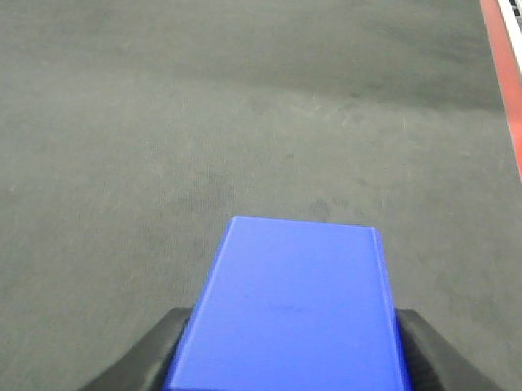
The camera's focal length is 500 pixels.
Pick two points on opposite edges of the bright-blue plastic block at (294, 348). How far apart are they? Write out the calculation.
Actual size ≈ 4.5 cm
Endpoints: (177, 348), (401, 348)
Size in the image = 401 - 177 = 224 px
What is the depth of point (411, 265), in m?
0.412
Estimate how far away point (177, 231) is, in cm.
42.6
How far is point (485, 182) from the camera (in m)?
0.499
